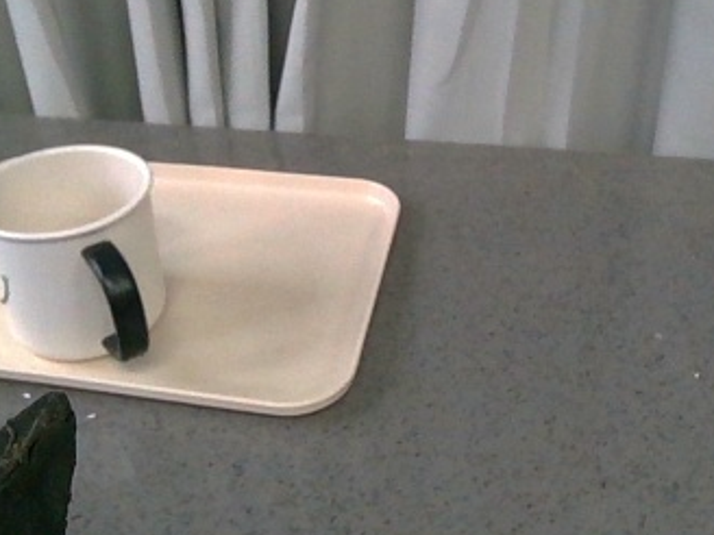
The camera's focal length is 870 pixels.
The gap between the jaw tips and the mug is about four hundred twenty-two millimetres.
